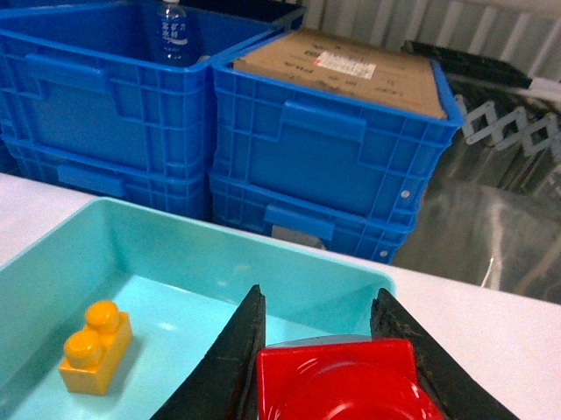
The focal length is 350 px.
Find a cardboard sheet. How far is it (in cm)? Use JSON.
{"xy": [341, 71], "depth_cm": 55.0}
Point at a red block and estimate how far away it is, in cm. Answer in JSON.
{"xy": [341, 385], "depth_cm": 6.2}
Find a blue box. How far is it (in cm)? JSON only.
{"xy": [174, 235], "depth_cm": 36.8}
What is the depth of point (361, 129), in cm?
41.5
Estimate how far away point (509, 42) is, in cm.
160.0
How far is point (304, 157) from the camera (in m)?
0.470
